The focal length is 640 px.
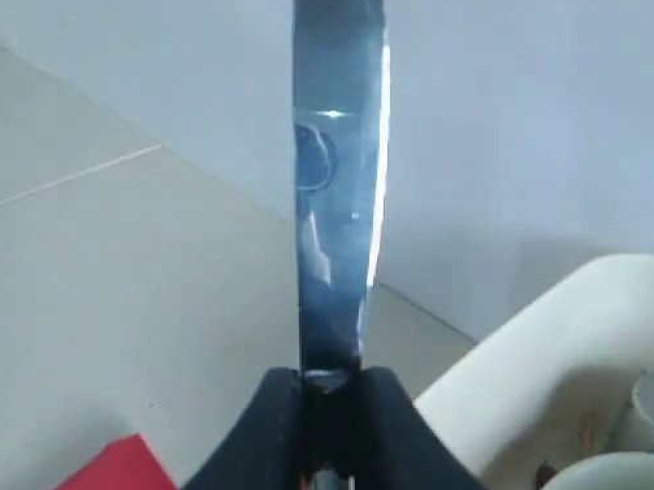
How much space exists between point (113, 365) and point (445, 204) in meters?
0.277

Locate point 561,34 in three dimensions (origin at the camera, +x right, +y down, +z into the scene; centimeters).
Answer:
(13.5, -12.2, 37.2)

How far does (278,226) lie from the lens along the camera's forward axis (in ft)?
2.084

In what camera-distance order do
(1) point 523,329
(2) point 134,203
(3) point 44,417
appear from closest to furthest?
(1) point 523,329 → (3) point 44,417 → (2) point 134,203

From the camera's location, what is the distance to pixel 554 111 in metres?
0.393

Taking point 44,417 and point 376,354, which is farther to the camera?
point 376,354

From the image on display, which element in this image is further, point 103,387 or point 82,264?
point 82,264

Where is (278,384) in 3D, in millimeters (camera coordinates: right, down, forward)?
(-8, 23, 107)

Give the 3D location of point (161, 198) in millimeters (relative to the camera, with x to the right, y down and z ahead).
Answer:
(-173, -49, 671)

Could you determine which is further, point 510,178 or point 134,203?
point 134,203

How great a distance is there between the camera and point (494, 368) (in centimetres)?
32.3

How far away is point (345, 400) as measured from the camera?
0.353 ft

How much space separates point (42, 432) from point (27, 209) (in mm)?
288

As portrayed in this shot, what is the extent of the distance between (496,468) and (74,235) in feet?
1.423

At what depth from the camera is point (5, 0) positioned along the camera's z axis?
930mm

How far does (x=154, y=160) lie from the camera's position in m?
0.737

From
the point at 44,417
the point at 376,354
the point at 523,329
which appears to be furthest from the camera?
the point at 376,354

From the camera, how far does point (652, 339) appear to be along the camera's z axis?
39.1 centimetres

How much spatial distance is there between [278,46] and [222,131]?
0.143 m

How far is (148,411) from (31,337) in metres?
0.128

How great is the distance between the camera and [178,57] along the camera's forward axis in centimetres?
66.1

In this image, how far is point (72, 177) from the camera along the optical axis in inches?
27.53

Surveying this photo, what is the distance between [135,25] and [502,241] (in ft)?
1.550
